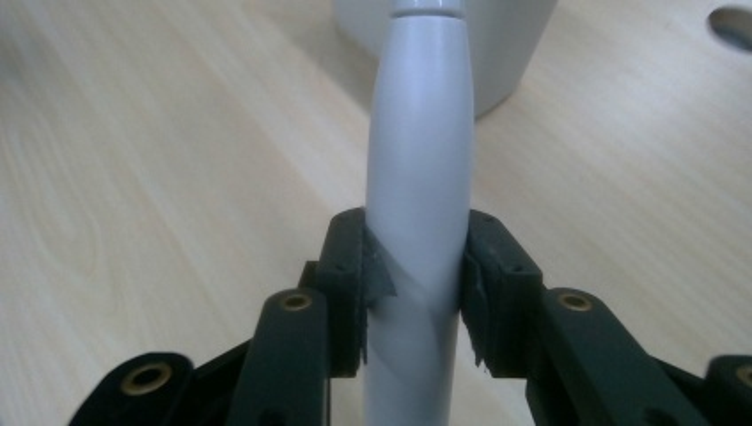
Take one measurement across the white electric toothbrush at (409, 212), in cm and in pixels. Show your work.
True span ~ 2.2 cm
Endpoints: (365, 210), (466, 215)
Span in the image = sqrt((466 - 365)**2 + (215 - 210)**2) = 101 px
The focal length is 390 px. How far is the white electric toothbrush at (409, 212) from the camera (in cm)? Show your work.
Depth = focal length * true span / span in the image = 390 * 2.2 / 101 = 8.5 cm
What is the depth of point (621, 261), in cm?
21.5
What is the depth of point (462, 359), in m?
0.196
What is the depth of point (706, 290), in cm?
20.9
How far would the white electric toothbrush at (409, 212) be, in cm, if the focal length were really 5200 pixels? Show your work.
Depth = focal length * true span / span in the image = 5200 * 2.2 / 101 = 113.3 cm
